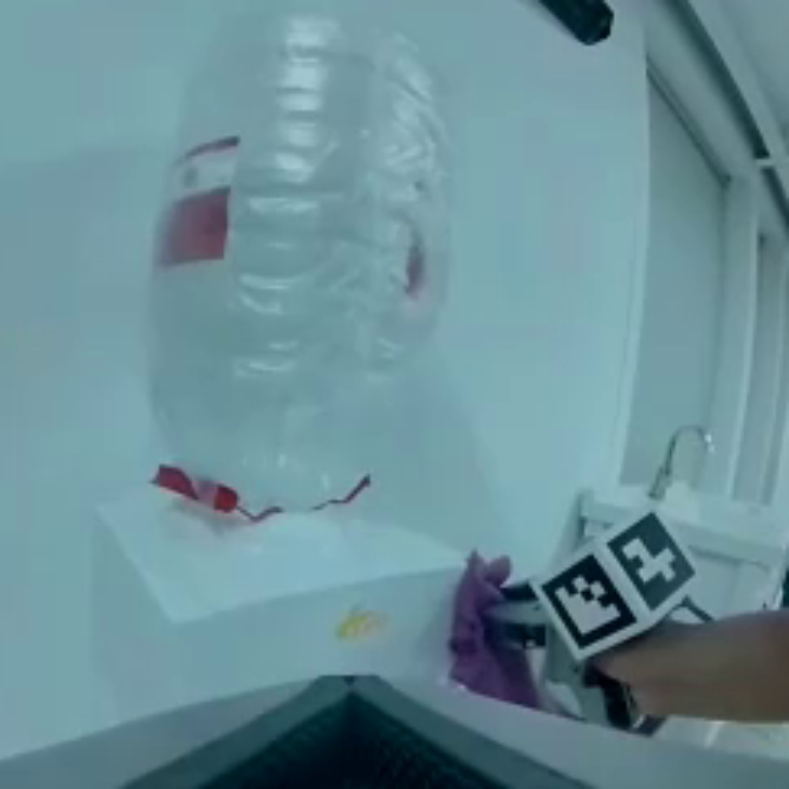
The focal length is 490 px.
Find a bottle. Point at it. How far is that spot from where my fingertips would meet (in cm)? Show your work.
Where the fingertips would meet: at (375, 653), depth: about 11.0 cm
Bottle: at (300, 248), depth: about 35.9 cm
Forward = object depth - fingertip depth = 35.9 - 11.0 = 24.9 cm
Right of the fingertips: about -4.0 cm
Down from the fingertips: about -19.1 cm
Total distance = sqrt(forward^2 + right^2 + down^2) = sqrt(24.9^2 + (-4.0)^2 + (-19.1)^2) = 31.6 cm
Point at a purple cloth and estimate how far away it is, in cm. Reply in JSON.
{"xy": [488, 667], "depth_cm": 42.1}
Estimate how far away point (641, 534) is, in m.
0.294
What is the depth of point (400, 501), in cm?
89.3
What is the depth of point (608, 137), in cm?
125.5
